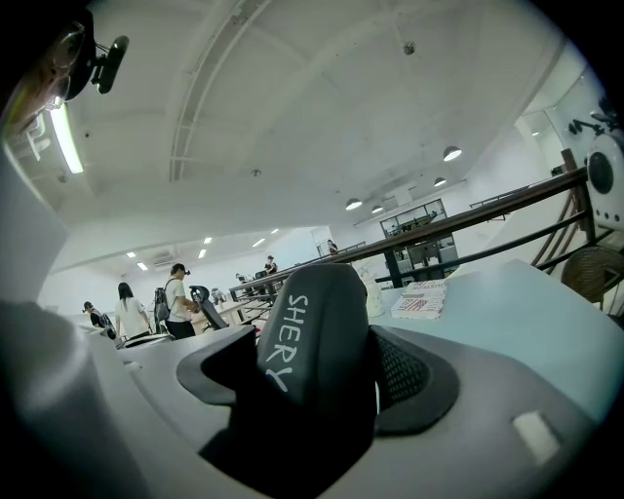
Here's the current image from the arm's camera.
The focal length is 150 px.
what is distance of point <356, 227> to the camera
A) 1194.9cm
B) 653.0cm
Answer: B)
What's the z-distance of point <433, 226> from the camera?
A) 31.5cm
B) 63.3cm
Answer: B)
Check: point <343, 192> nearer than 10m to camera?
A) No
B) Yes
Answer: B)
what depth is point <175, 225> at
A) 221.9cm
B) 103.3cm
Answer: A)
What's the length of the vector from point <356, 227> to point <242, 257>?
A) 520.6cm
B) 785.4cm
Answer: A)
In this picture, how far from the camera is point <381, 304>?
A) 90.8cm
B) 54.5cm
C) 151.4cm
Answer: B)
